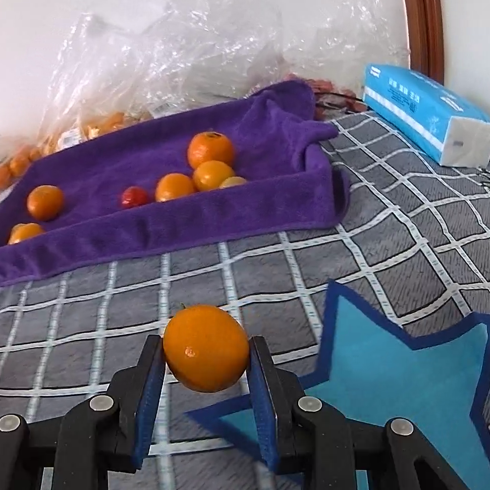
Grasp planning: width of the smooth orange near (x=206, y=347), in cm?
3.0 cm

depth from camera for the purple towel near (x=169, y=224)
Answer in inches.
8.3 in

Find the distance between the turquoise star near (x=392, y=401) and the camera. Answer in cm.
11.4 cm

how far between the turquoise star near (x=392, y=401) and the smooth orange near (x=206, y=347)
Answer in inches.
3.6 in

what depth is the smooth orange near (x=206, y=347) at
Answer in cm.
10.3 cm

